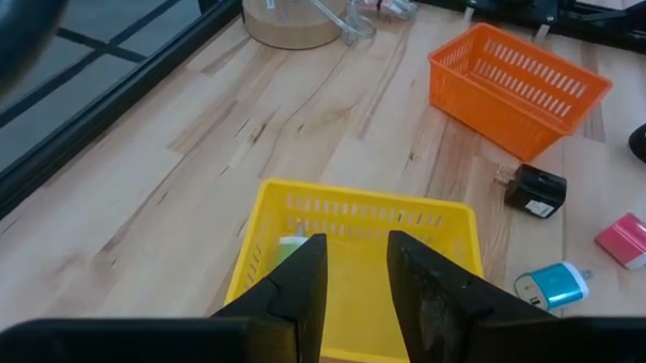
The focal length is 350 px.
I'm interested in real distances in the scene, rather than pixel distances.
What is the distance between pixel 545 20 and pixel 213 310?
555mm

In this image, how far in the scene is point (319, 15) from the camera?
44.6 centimetres

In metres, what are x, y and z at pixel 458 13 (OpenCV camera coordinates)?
(0.208, -0.257, 0.527)

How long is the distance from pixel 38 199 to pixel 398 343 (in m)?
0.326

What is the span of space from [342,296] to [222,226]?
0.379ft

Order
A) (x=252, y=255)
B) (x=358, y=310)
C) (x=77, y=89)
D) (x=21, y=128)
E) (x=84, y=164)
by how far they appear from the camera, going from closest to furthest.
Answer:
(x=252, y=255), (x=358, y=310), (x=84, y=164), (x=21, y=128), (x=77, y=89)

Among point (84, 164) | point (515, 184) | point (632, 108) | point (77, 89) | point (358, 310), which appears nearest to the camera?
point (358, 310)

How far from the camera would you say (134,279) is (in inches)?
10.39

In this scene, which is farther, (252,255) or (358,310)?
(358,310)

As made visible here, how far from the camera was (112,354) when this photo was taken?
0.115 ft

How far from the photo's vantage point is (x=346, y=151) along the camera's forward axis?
349 millimetres

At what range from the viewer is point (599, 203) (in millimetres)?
318

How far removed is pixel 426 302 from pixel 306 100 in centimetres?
34.3

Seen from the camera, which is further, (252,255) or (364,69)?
(364,69)

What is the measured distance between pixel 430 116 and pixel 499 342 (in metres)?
0.361

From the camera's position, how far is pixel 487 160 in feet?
1.138

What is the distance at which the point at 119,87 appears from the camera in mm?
372

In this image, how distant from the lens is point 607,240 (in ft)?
0.918

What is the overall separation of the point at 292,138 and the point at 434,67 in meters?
0.165

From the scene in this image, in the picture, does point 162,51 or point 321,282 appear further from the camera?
point 162,51

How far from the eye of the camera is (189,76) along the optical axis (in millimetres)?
416

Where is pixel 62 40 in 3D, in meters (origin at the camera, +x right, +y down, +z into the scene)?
(-1.473, -0.800, 1.975)

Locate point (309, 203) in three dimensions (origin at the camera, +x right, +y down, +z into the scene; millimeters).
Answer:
(-10, 17, 261)
